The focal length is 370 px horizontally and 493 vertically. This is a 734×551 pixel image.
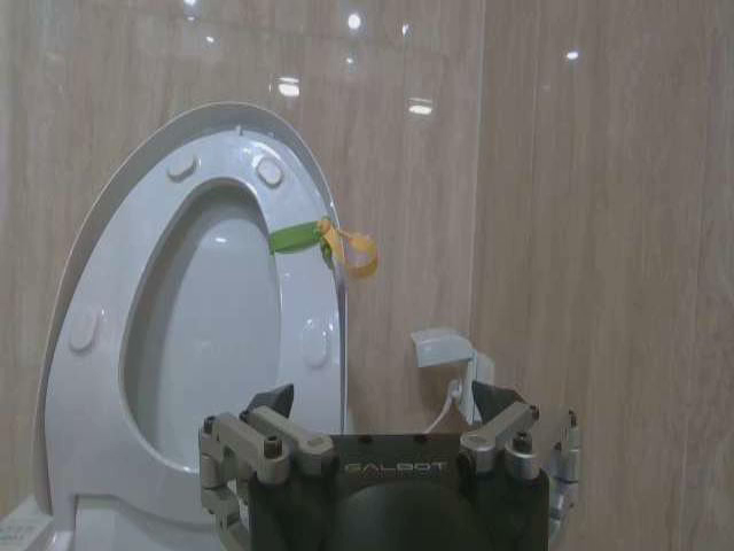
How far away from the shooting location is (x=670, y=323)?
1.140ft

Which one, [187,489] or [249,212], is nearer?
[187,489]

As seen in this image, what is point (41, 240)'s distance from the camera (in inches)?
29.87

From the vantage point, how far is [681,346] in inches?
13.16

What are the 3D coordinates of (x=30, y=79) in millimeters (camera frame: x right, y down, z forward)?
(-724, -315, 774)

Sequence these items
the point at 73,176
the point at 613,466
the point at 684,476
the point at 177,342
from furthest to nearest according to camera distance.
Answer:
1. the point at 73,176
2. the point at 177,342
3. the point at 613,466
4. the point at 684,476

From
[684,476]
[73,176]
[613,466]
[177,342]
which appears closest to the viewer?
[684,476]

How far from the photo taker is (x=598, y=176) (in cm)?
46.2

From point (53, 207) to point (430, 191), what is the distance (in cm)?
81.3

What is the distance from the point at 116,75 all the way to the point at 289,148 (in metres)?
0.497

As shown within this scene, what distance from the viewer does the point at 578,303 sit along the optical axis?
1.578ft

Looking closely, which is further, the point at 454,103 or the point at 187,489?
the point at 454,103

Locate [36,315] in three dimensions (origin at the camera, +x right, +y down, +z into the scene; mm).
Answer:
(-691, 56, 748)

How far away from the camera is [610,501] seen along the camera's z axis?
1.324 feet

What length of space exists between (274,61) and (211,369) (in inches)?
21.62

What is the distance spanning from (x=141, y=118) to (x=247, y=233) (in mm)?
432

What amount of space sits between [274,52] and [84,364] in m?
0.610

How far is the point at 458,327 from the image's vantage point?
85.5 centimetres

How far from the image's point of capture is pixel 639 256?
0.389 m

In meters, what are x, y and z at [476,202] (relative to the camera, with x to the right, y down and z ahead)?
(0.243, -0.134, 0.863)

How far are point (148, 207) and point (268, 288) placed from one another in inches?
7.54

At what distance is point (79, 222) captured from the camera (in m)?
0.769

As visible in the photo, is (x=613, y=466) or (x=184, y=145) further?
(x=184, y=145)
